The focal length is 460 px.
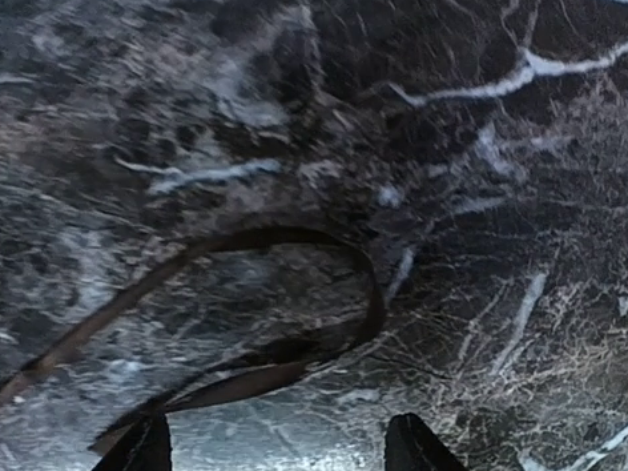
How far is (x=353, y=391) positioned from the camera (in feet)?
0.52

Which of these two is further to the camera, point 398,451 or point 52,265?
point 52,265

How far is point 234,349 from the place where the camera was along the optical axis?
15.8 cm

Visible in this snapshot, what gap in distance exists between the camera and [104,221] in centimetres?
15.6

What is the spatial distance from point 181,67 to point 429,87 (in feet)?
0.30

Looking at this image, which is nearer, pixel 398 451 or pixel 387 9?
pixel 398 451

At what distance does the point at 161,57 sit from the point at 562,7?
0.17m

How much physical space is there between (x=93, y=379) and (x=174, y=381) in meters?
0.03

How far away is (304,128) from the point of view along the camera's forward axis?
15.6cm

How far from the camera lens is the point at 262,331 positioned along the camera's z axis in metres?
0.16

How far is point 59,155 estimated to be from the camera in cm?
15.5

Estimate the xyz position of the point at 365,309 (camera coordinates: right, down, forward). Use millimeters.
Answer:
(18, 26, 158)

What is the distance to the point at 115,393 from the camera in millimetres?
157

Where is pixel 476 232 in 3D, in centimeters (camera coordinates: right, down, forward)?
(5.9, -0.1, 15.7)

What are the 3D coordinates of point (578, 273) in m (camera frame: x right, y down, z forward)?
(0.103, 0.016, 0.158)

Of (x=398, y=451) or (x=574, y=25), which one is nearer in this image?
(x=398, y=451)

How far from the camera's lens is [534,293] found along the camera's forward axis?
0.519 ft

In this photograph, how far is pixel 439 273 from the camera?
158 mm

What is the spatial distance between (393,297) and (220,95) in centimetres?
9.4

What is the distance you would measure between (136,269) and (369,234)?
0.08m

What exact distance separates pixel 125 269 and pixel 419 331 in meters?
0.11
